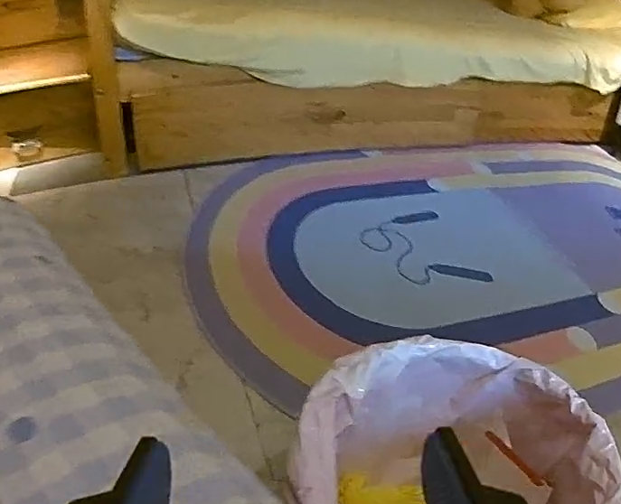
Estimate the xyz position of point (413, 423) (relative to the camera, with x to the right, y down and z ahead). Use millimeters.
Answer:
(101, 164, 515)

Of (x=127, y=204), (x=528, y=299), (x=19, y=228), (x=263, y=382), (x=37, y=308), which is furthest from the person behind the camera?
(x=127, y=204)

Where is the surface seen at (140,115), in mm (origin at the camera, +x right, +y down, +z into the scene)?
(-386, -321, 1215)

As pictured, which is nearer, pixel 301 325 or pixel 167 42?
pixel 301 325

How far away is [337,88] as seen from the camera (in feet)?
4.314

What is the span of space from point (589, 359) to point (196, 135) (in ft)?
3.198

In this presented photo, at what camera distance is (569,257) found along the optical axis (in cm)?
111.4

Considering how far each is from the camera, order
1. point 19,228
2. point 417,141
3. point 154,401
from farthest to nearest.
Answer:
point 417,141 > point 19,228 > point 154,401

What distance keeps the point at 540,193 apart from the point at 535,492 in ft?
3.403

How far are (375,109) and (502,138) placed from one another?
0.429 meters

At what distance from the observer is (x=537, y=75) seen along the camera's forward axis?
144.9cm

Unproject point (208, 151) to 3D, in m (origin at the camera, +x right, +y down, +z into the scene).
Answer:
(-0.245, -0.247, 1.319)

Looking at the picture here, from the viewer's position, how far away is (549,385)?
17.83 inches

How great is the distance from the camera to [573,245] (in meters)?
1.157

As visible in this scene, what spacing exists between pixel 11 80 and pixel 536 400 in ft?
4.070

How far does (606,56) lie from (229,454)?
1712 millimetres

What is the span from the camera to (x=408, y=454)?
539mm

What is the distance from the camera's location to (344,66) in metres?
1.281

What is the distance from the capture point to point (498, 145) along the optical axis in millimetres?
1561

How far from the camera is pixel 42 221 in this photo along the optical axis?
3.704 feet

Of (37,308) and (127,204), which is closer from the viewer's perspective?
(37,308)

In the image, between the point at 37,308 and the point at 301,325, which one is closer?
the point at 37,308

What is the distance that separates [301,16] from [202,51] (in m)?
0.262
